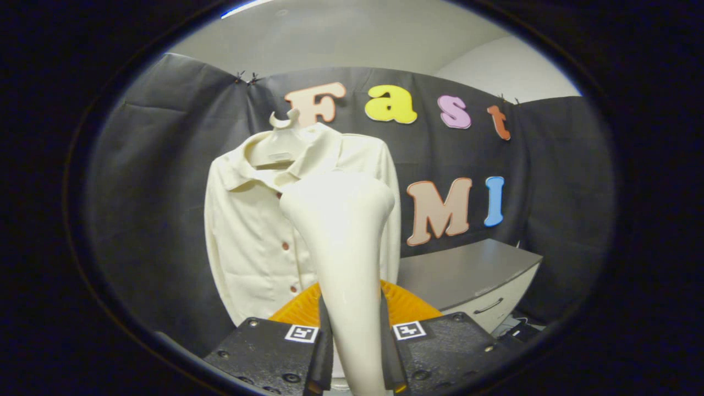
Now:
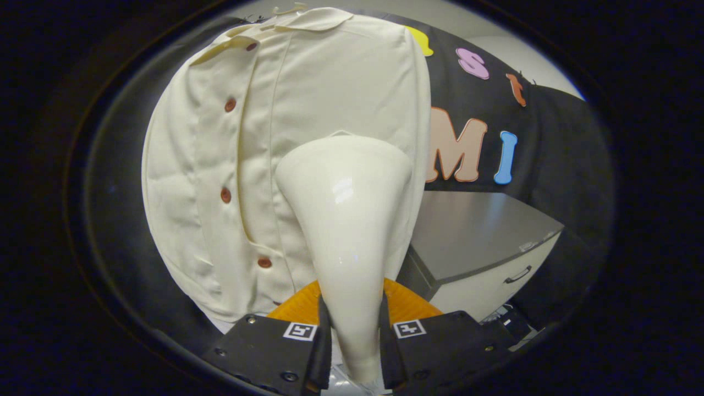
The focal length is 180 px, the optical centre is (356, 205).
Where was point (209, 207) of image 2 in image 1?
[282, 296]
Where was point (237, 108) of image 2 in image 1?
[291, 250]
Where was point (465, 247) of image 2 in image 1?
[432, 303]
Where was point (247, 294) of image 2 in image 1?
hidden
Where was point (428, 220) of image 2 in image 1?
[413, 285]
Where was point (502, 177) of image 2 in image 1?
[493, 219]
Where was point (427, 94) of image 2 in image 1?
[397, 223]
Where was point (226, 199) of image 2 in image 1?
[295, 293]
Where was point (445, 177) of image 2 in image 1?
[437, 236]
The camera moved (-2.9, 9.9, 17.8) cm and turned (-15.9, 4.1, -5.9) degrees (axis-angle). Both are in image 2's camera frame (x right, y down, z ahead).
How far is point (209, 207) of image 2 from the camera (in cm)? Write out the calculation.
Match in image 1: (282, 296)
Lens distortion: too large to triangulate
Estimated depth: about 14.1 cm
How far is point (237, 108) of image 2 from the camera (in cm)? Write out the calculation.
Match in image 1: (291, 250)
Lens distortion: too large to triangulate
Estimated depth: about 11.6 cm
